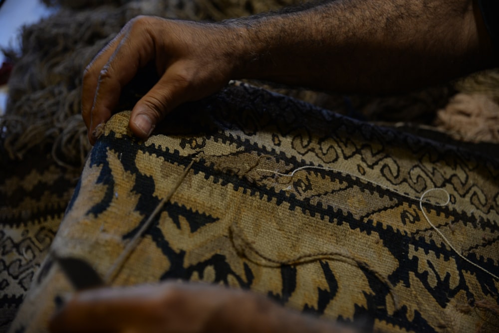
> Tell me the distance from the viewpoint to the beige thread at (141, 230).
That's 42.1 centimeters.
